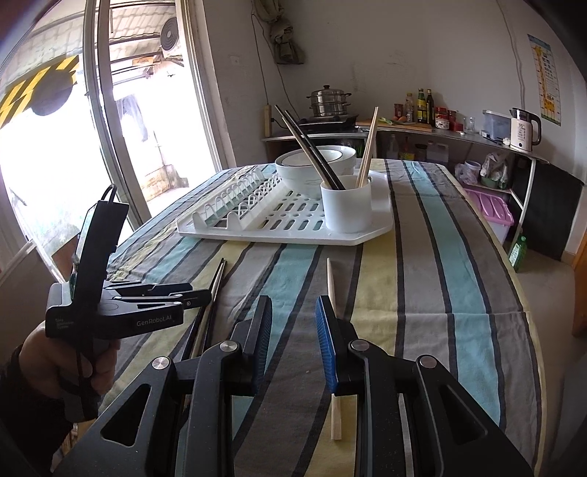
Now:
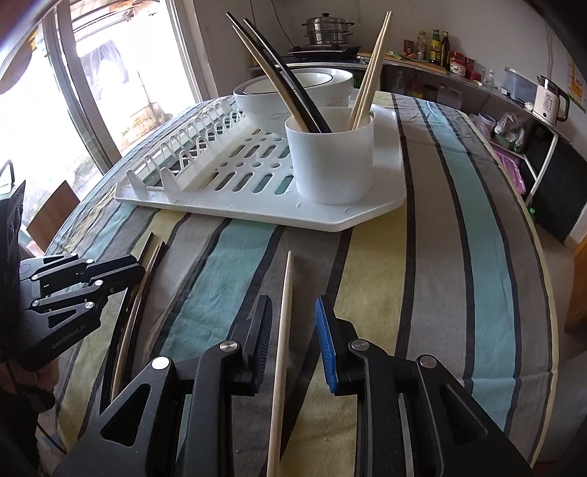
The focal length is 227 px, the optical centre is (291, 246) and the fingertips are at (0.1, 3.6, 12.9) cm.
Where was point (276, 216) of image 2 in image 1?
[317, 239]
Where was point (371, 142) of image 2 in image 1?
[369, 196]
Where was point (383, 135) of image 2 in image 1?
[378, 193]
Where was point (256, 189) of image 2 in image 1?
[300, 228]
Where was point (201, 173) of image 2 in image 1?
[255, 219]
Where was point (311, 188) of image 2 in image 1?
[336, 223]
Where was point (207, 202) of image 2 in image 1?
[269, 235]
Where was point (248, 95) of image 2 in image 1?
[286, 166]
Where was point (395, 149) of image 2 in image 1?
[386, 199]
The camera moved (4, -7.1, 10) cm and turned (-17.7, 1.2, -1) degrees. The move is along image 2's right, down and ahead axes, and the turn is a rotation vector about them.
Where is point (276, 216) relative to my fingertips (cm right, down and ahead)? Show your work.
In image 1: (317, 239)
Lens distortion: small
With the camera's turn undone = (317, 239) rotated by (17.7, -1.2, 1) degrees = (314, 166)
Disparity in y = 166 - 216 = -50 px
Pixels from centre = 166 - 246 = -80 px
Depth = (focal length · move down - pixels from centre · move ahead) / disparity = (227 · (-7.1) - (-80) · 10) / (-50) = (-1611.7 - (-800)) / (-50) = -811.7 / (-50) = 16.2 cm
Right of the camera = (x - centre x) · depth / focal length = (276 - 291) · 16.2 / 227 = -1.1 cm
Down from the camera = (y - centre y) · depth / focal length = (216 - 246) · 16.2 / 227 = -2.1 cm
Offset = (right, down, depth) - fingertips = (-1.1, -2.1, 16.2) - (0.1, 3.6, 12.9) = (-1.2, -5.7, 3.3) cm
Between the fingers? no
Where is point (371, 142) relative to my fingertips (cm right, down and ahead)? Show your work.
In image 1: (369, 196)
Lens distortion: too large to triangulate
Depth ≈ 14.3 cm
Right of the camera ≈ 5.7 cm
Down from the camera ≈ -7.4 cm
Offset = (right, down, depth) - fingertips = (5.7, -7.4, 14.3) - (0.1, 3.6, 12.9) = (5.6, -11.0, 1.4) cm
Between the fingers? no
